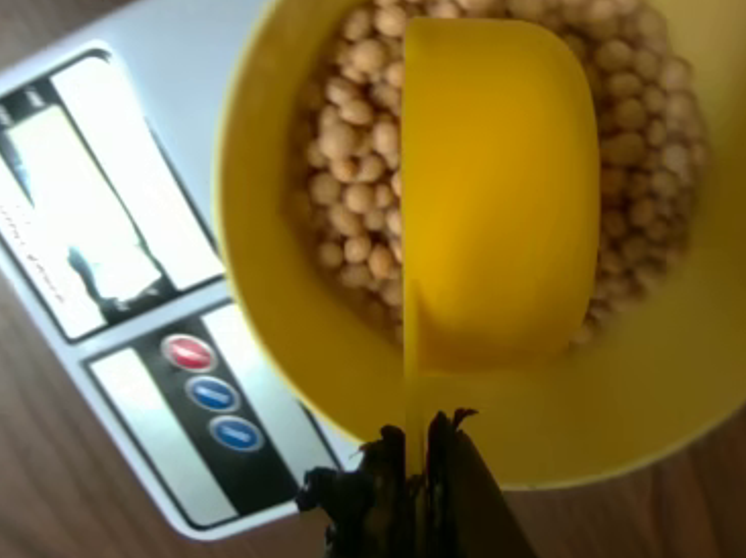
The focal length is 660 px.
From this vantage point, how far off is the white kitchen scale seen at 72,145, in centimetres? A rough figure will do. 17 centimetres
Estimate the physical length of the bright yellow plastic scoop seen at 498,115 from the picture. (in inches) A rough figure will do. 2 inches
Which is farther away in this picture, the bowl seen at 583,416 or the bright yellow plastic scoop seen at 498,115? the bowl
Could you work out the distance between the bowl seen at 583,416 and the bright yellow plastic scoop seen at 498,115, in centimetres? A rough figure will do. 8 centimetres
